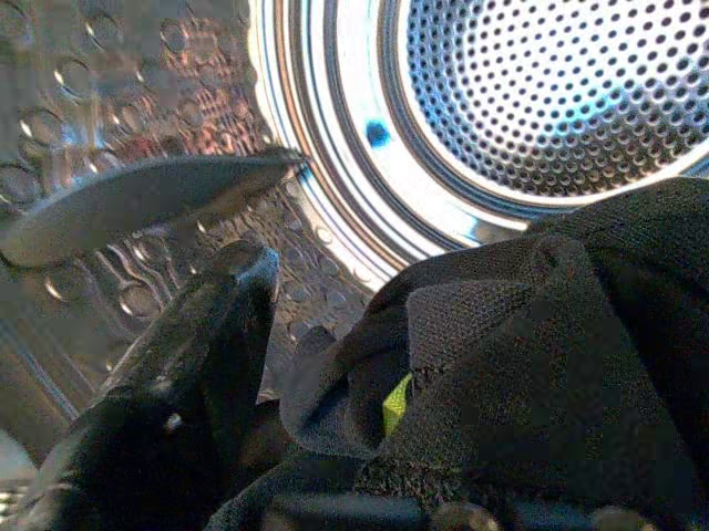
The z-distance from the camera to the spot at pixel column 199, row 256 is 0.383 m.
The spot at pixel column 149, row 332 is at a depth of 0.064 m.
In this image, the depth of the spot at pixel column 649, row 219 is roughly 0.071 m.
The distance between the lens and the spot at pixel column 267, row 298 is 0.090 m.
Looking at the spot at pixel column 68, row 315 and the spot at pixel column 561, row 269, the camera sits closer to the spot at pixel column 561, row 269.
